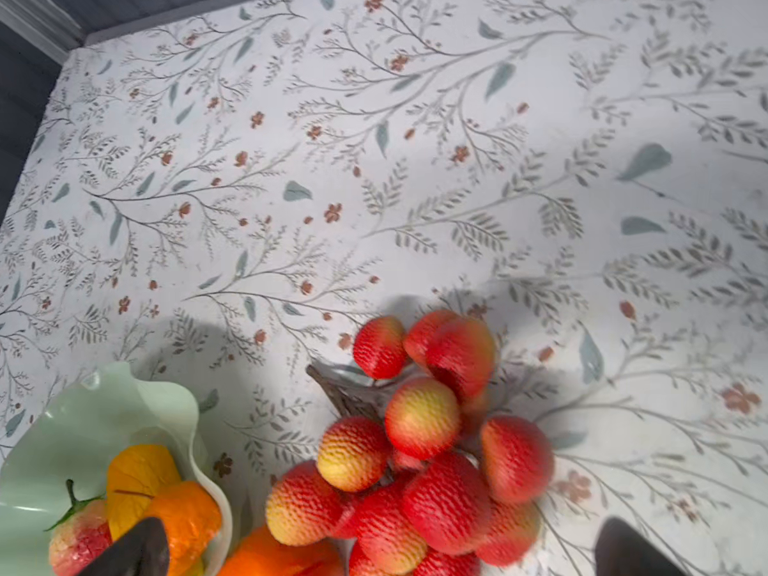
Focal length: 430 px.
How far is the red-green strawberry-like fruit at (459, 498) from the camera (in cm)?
18.2
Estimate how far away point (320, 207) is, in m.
0.354
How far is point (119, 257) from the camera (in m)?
0.441
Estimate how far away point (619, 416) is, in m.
0.232
